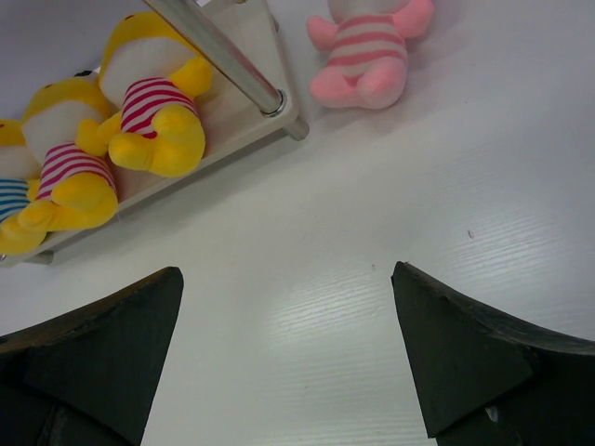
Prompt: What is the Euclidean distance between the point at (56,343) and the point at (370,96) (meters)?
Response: 0.309

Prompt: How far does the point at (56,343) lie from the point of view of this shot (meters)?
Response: 0.074

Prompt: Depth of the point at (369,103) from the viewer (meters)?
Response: 0.344

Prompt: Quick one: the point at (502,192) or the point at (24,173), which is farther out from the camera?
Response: point at (24,173)

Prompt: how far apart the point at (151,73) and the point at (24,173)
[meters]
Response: 0.245

